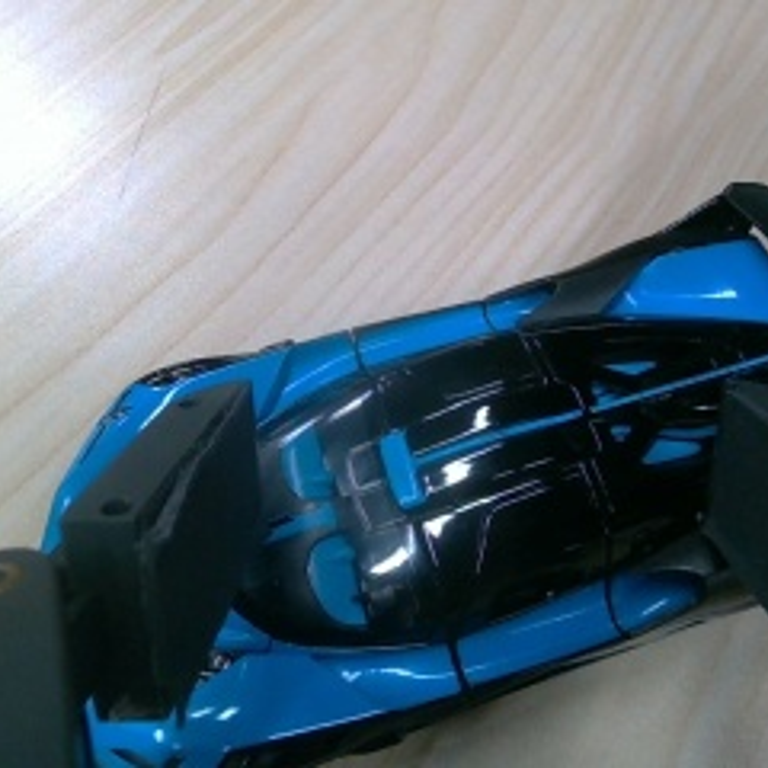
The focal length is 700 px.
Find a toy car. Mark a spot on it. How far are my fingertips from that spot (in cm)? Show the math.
Where the fingertips would meet: pixel (479, 430), depth ≈ 11.4 cm
Toy car: pixel (488, 433), depth ≈ 9.4 cm
Forward = object depth - fingertip depth = 9.4 - 11.4 = -2.0 cm
Right of the fingertips ≈ 0.0 cm
Down from the fingertips ≈ -0.1 cm
Distance = sqrt(forward^2 + right^2 + down^2) = sqrt((-2.0)^2 + 0.0^2 + (-0.1)^2) = 2.0 cm
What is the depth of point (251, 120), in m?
0.181
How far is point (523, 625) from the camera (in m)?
0.095
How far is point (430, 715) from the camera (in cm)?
10.1
